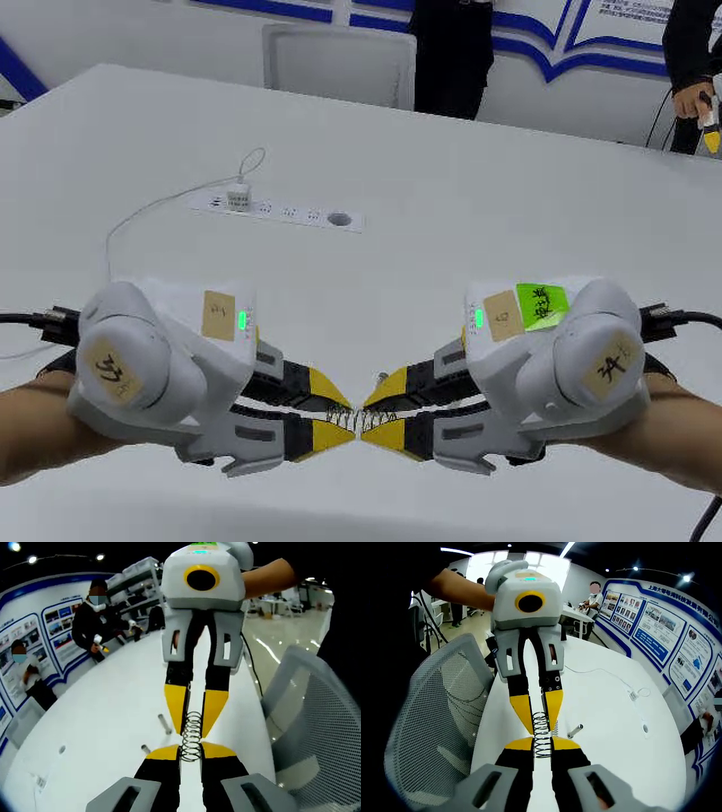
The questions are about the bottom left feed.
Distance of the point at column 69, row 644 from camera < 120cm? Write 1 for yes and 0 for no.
0
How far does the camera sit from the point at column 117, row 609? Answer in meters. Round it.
2.03m
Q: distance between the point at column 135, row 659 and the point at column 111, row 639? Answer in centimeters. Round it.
77cm
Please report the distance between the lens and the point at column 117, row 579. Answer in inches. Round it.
76in
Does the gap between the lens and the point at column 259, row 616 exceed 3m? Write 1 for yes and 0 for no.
1
